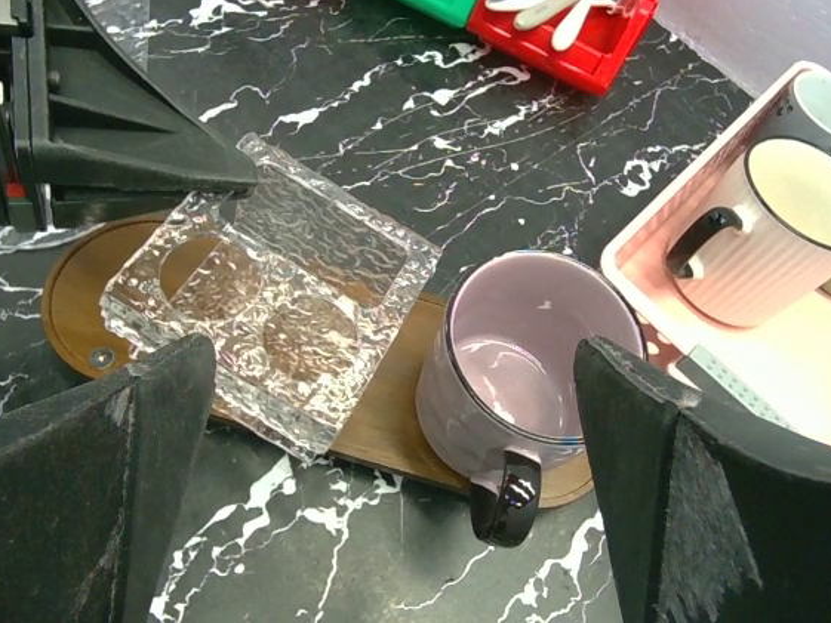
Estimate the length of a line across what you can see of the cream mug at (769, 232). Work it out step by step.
Physical size ≈ 8.8 cm
Endpoints: (725, 173), (813, 290)
Size in pixels = √((813 − 725)² + (290 − 173)²) = 146 px
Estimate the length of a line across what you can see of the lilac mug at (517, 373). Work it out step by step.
Physical size ≈ 11.1 cm
Endpoints: (457, 471), (584, 266)
Size in pixels = √((584 − 457)² + (471 − 266)²) = 241 px
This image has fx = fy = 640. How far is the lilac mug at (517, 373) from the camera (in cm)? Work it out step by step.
Distance from the camera = focal length × physical size ÷ size in pixels = 640 × 11.1 ÷ 241 = 29.5 cm
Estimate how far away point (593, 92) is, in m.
0.496
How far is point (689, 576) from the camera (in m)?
0.088
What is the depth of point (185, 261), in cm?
25.6
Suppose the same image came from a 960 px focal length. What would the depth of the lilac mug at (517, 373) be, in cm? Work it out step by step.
Distance from the camera = focal length × physical size ÷ size in pixels = 960 × 11.1 ÷ 241 = 44.2 cm
